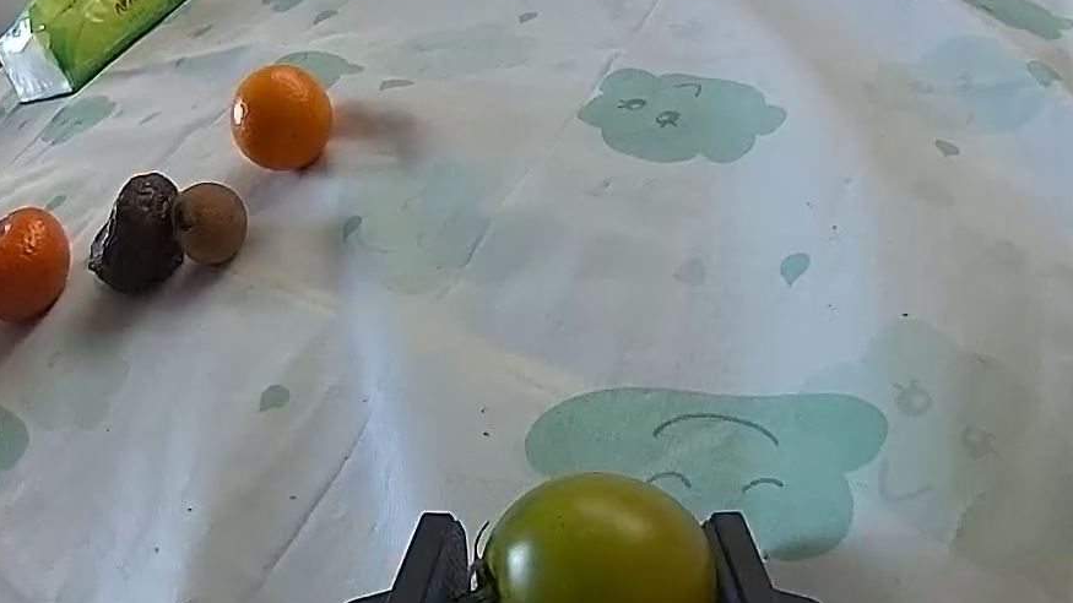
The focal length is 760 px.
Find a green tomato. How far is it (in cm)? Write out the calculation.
Pixel: (600, 569)
Opposite edges: (495, 602), (715, 584)
Size in pixels = √((715 - 495)² + (602 - 584)²) = 221 px
Actual size ≈ 3.0 cm
Depth = focal length × actual size / size in pixels = 760 × 3.0 / 221 = 10.3 cm
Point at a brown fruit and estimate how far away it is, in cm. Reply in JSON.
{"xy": [212, 221], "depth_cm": 20.2}
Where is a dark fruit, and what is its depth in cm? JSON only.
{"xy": [137, 254], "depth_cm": 20.1}
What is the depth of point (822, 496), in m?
0.13
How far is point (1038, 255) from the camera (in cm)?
15.2
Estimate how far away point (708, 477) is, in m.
0.14
